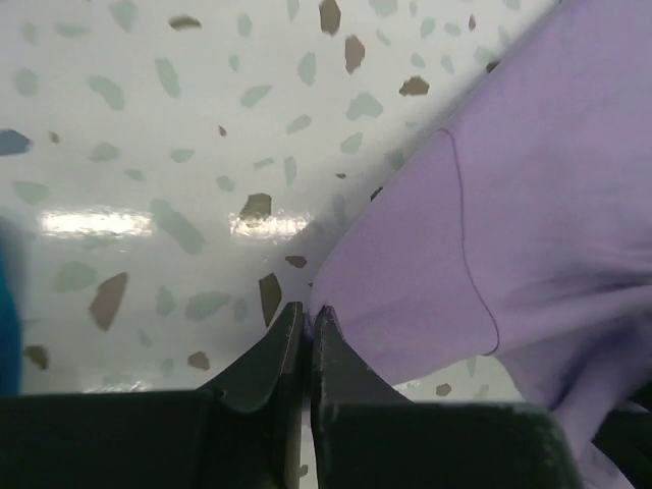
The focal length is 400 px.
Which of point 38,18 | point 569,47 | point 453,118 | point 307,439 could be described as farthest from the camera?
point 569,47

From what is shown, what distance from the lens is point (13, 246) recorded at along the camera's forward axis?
16.9 centimetres

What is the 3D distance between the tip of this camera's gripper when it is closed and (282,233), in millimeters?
67

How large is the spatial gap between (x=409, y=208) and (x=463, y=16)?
0.413ft

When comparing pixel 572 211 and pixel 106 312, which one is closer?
pixel 106 312

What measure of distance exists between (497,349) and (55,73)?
0.265 metres

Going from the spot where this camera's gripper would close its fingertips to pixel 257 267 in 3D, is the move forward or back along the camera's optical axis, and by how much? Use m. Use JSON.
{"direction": "forward", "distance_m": 0.053}

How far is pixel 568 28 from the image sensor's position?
0.814ft

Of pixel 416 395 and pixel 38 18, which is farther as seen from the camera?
pixel 416 395

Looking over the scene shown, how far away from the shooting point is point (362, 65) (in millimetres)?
218

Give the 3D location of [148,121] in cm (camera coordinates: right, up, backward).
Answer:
(-8.7, 5.9, -18.5)

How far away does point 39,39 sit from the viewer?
17.2cm

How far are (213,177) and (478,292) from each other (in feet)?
0.527

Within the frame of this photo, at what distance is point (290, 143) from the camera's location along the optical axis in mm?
206

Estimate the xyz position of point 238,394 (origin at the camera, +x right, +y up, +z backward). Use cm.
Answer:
(-1.7, -2.6, -7.1)

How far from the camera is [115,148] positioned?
18.1 cm

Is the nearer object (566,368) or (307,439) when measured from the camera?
(307,439)

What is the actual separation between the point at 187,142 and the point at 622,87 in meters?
0.278

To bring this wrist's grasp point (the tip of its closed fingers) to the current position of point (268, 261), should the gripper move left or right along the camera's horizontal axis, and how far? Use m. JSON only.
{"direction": "left", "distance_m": 0.024}

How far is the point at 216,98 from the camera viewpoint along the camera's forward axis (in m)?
0.195

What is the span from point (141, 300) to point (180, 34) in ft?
0.422

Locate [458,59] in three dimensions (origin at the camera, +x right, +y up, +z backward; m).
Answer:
(0.076, 0.113, -0.237)

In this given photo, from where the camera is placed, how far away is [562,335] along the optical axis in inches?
9.90

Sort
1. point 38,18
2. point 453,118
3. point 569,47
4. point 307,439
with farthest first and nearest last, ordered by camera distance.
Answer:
point 569,47
point 453,118
point 38,18
point 307,439

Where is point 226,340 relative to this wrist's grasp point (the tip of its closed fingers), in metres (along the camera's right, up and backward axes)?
(-0.044, -0.022, -0.048)

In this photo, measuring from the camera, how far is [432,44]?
231 millimetres

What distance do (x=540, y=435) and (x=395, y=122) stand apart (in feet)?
0.693
